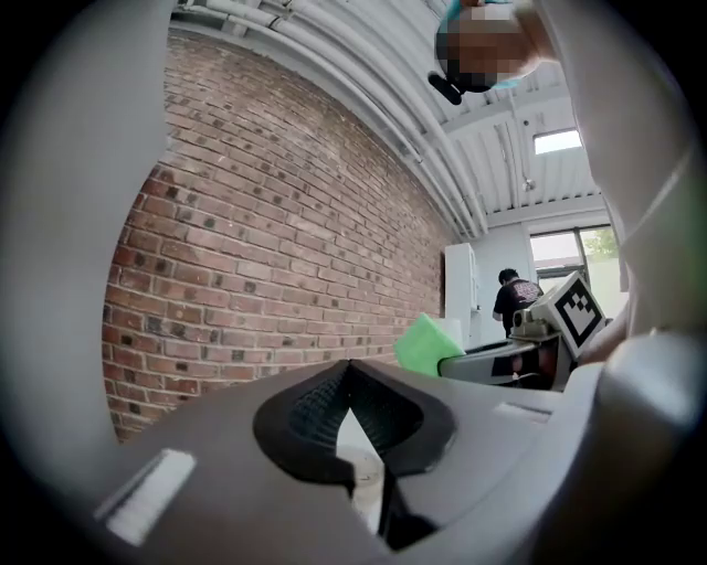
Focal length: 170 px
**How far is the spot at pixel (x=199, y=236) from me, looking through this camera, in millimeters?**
412 millimeters

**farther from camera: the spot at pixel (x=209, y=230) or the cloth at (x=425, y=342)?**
the spot at pixel (x=209, y=230)

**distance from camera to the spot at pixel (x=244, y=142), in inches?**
19.4 inches

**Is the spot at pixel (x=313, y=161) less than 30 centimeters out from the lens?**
no

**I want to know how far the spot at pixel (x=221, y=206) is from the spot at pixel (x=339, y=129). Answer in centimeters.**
91.5 centimeters

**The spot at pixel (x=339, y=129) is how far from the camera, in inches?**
34.1 inches

